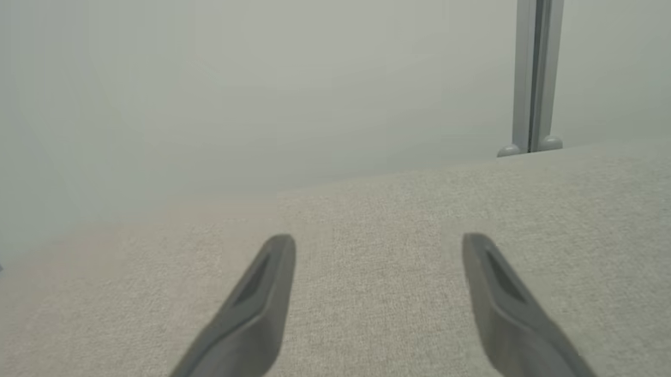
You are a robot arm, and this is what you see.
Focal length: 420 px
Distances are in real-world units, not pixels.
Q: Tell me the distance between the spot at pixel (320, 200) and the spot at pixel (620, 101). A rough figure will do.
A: 58 centimeters
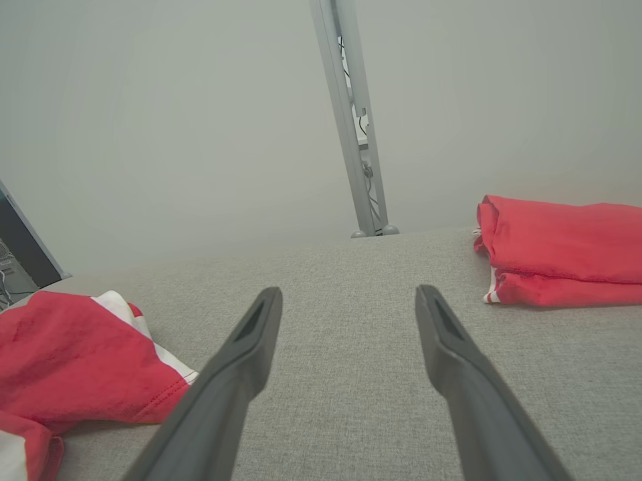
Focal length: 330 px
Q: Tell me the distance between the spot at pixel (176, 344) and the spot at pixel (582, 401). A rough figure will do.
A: 33 centimeters
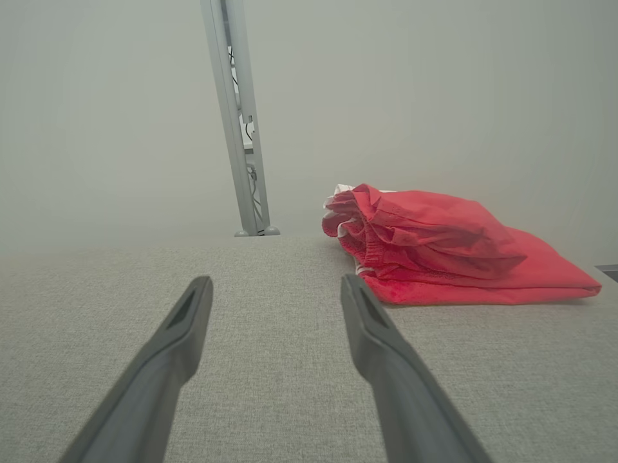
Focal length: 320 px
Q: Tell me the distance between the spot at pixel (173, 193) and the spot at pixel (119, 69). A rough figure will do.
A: 27 centimeters
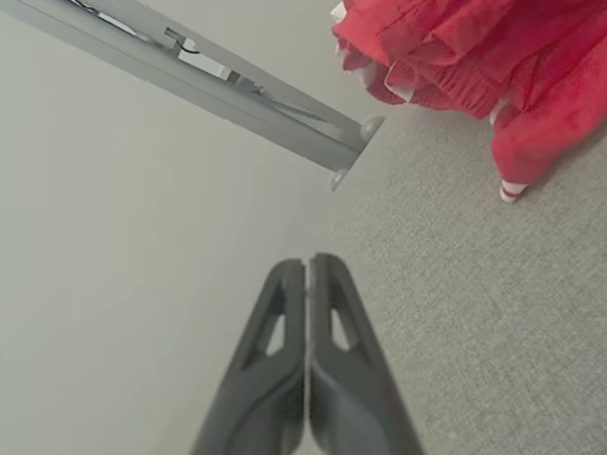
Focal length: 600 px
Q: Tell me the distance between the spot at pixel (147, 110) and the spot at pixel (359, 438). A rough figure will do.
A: 68 centimeters
